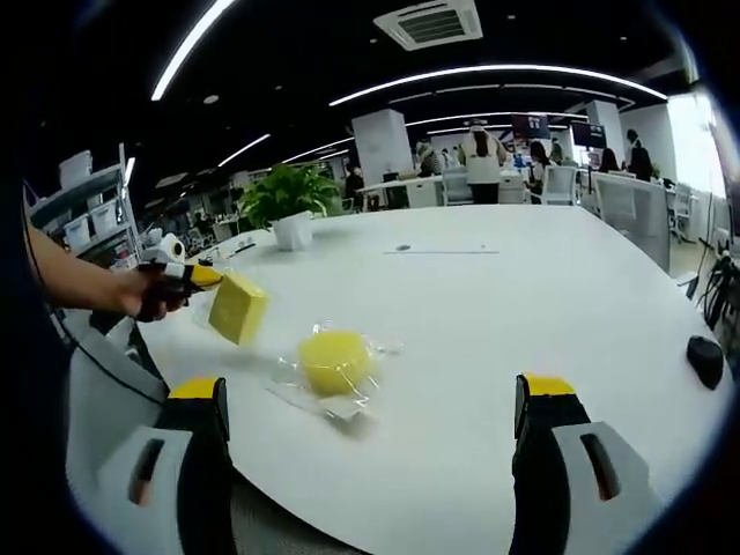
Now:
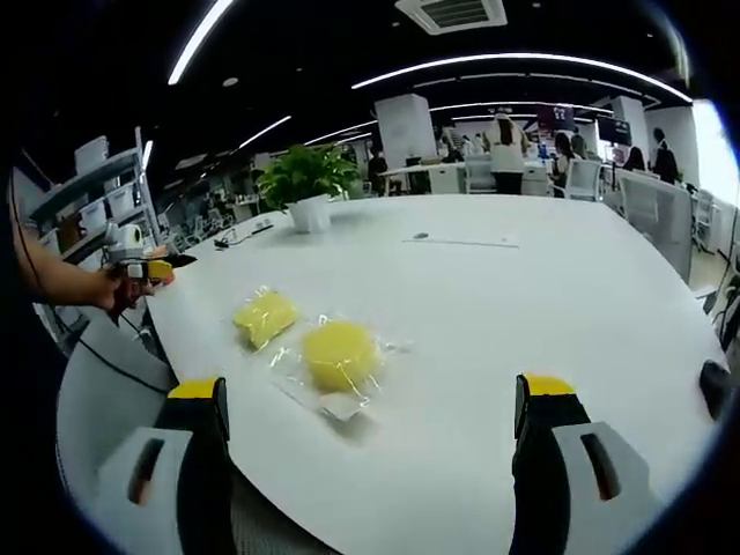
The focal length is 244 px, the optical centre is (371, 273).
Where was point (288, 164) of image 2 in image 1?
[271, 182]
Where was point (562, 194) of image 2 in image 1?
[539, 201]
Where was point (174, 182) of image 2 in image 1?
[154, 200]
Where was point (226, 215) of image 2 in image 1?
[206, 235]
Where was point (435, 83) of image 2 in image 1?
[411, 98]
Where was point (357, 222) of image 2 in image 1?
[339, 238]
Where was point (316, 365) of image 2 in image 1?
[314, 370]
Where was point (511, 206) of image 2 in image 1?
[489, 215]
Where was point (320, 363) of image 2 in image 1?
[319, 368]
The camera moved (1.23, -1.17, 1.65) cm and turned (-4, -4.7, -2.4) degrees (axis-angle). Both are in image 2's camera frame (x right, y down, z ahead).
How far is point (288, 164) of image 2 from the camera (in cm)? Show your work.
In image 1: (271, 182)
Lens distortion: too large to triangulate
Depth ≈ 73.6 cm
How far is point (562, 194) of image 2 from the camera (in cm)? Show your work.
In image 1: (539, 201)
Lens distortion: too large to triangulate
Depth ≈ 175.6 cm
